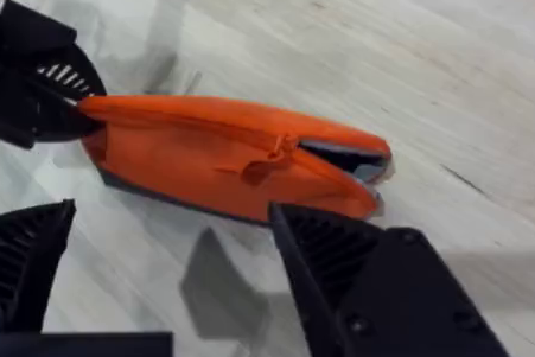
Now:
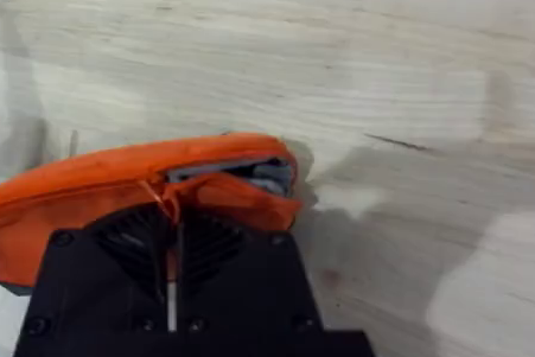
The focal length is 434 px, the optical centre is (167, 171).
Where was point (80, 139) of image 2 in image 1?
[201, 80]
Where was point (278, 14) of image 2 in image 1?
[411, 47]
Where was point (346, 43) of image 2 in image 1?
[457, 90]
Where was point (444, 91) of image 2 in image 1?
[518, 156]
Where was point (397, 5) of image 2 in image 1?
[511, 77]
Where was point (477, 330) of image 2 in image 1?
hidden
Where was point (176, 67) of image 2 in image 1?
[308, 55]
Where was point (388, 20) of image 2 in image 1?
[498, 86]
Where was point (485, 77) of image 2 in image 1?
out of view
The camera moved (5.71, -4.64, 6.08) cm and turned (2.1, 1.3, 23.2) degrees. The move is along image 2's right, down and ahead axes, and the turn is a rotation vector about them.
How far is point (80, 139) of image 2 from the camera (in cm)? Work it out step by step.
Same point in image 1: (201, 80)
Lens distortion: small
Without the rotation = (201, 80) rotated by (-2.1, -1.3, -23.2) degrees = (156, 92)
Parallax in x = 156 - 80 = 76 px
Pixels from centre = 156 - 167 = -11 px
Depth = (focal length * move right - pixels from centre * move ahead) / parallax = (434 * 5.71 - (-11) * 6.08) / 76 = (2478.14 - (-66.88)) / 76 = 2545.02 / 76 = 33.5 cm
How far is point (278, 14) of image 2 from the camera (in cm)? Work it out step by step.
Same point in image 1: (411, 47)
Lens distortion: small
Without the rotation = (411, 47) rotated by (-2.1, -1.3, -23.2) degrees = (332, -17)
Parallax in x = 332 - 278 = 54 px
Pixels from centre = 332 - 167 = 165 px
Depth = (focal length * move right - pixels from centre * move ahead) / parallax = (434 * 5.71 - 165 * 6.08) / 54 = (2478.14 - 1003.2) / 54 = 1474.94 / 54 = 27.3 cm
